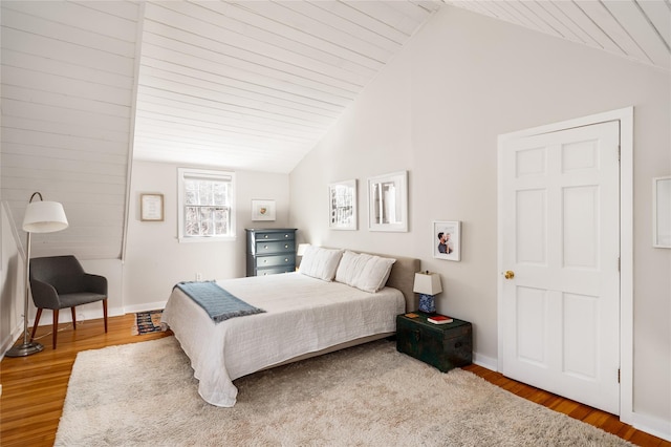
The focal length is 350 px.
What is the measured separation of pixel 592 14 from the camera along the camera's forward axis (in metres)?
1.40

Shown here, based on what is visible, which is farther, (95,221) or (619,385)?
(95,221)

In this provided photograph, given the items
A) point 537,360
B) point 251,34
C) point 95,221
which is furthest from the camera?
point 95,221

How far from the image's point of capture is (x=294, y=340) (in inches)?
111

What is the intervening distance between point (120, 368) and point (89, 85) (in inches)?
95.3

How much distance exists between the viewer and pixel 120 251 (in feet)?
15.4

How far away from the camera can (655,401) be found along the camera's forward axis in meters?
2.11

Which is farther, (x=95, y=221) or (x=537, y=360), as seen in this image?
(x=95, y=221)

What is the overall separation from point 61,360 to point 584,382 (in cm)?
437

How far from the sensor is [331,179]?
16.4ft

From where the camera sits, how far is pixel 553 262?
2.58m

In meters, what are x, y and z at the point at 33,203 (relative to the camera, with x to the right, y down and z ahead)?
(-2.92, -0.20, 3.37)

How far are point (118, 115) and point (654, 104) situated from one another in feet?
13.4

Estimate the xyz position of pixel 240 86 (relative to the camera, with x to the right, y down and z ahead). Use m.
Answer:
(-1.03, -1.49, 3.80)

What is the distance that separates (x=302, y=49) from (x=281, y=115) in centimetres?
109

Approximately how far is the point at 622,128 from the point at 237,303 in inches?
120

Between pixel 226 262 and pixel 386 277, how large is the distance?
3.01 metres

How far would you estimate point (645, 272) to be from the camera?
7.07 feet

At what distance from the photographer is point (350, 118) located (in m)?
4.55

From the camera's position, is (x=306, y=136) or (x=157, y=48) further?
(x=306, y=136)

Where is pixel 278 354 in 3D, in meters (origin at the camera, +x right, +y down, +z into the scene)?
(-0.45, 1.02, 2.72)

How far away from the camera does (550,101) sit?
2.59 meters

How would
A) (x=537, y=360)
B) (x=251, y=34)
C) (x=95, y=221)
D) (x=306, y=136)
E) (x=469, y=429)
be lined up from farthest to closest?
(x=306, y=136) → (x=95, y=221) → (x=251, y=34) → (x=537, y=360) → (x=469, y=429)
